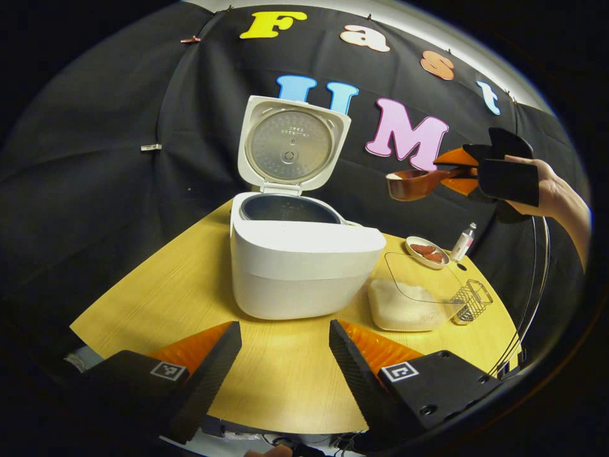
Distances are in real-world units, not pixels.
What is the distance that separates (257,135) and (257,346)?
466 millimetres

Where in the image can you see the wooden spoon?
[412, 184]

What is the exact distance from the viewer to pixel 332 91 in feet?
2.10

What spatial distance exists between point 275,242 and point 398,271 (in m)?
0.49

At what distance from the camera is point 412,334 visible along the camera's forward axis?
1.085ft

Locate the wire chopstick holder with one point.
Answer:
[471, 302]

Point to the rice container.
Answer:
(408,304)

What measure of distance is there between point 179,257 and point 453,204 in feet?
3.71

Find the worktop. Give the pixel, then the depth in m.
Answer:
(180, 298), 0.305 m

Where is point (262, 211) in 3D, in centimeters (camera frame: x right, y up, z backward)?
(-9.6, 4.5, -46.4)

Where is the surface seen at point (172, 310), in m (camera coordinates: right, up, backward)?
(-0.227, -0.164, -0.272)

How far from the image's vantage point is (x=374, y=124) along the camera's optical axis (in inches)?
27.23

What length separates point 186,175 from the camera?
755mm

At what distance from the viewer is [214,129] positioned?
27.27 inches

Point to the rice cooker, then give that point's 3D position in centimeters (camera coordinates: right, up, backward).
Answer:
[301,266], at (-0.4, -5.2, -23.9)

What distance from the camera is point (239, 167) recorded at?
0.42m

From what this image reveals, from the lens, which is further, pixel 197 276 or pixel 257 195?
pixel 257 195

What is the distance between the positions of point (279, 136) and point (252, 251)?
1.070 feet

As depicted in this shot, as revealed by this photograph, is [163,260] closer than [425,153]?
Yes

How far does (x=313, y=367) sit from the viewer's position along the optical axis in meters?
0.24

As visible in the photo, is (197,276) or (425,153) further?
(425,153)

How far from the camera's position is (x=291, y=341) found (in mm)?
287
